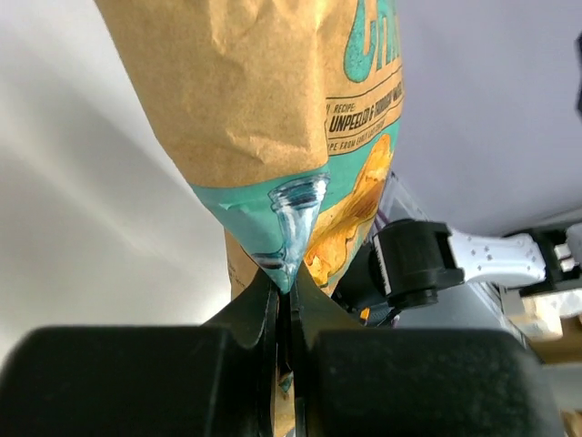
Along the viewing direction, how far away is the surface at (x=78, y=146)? Around 31.0 cm.
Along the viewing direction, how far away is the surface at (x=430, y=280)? Around 34.3 cm.
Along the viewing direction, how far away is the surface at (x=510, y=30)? Around 47.8 cm.
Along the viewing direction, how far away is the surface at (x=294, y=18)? Around 7.5 cm.
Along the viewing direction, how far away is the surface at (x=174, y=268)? Around 32.4 cm.
